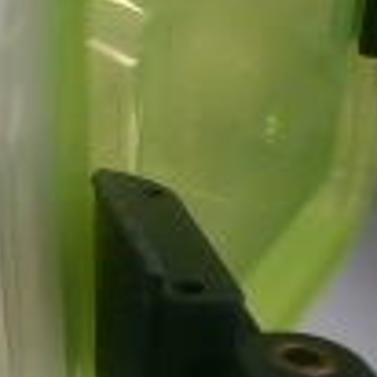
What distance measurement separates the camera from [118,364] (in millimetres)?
92

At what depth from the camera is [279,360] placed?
0.262 feet

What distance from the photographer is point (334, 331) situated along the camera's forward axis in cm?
28.0

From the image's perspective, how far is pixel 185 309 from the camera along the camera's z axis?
3.24 inches

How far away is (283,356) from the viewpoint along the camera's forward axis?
0.08 m

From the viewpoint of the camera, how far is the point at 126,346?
0.297 ft

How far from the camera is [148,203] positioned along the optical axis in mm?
104

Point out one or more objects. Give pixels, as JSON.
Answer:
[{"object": "container", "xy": [214, 56]}]

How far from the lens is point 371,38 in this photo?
0.21 m

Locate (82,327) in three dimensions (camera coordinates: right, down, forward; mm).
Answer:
(-14, 19, 107)
